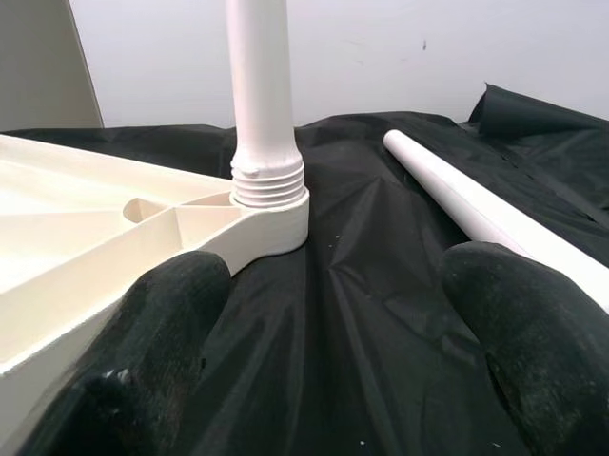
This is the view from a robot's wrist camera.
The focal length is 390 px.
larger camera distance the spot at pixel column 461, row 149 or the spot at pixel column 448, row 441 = spot at pixel column 461, row 149
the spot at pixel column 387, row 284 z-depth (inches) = 7.6
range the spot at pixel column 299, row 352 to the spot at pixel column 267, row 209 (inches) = 4.0
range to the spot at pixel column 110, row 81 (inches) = 21.5
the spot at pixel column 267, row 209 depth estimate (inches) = 9.4
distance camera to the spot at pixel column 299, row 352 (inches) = 6.3
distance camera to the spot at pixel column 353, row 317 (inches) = 6.7
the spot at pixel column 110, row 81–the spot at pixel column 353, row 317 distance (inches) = 21.1
